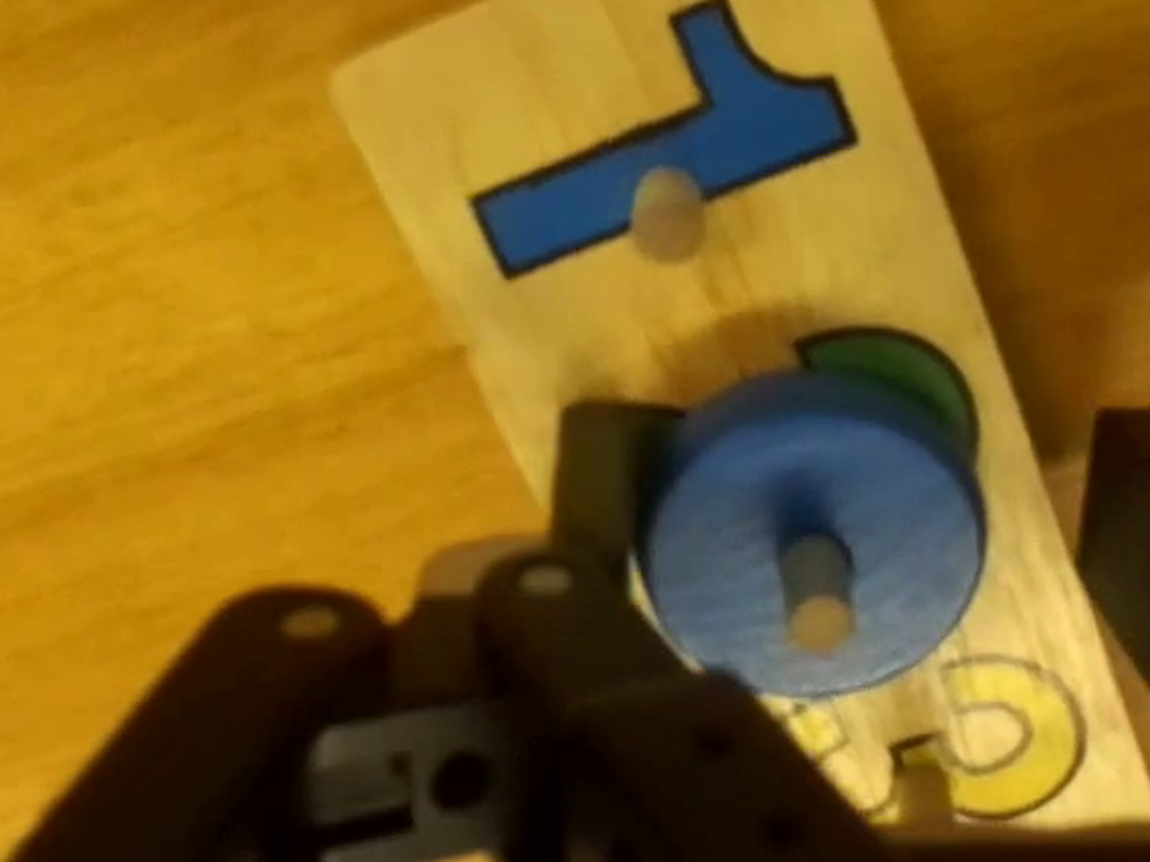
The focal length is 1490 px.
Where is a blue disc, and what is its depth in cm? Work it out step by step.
Position in the image: (812, 453)
Endpoints: (662, 488), (973, 586)
Apparent size = sqrt((973 - 662)^2 + (586 - 488)^2) = 326 px
Physical size ≈ 3.5 cm
Distance = focal length * physical size / apparent size = 1490 * 3.5 / 326 = 16.0 cm
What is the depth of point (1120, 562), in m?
0.16
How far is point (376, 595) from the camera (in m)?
0.19
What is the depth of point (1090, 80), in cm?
16.1
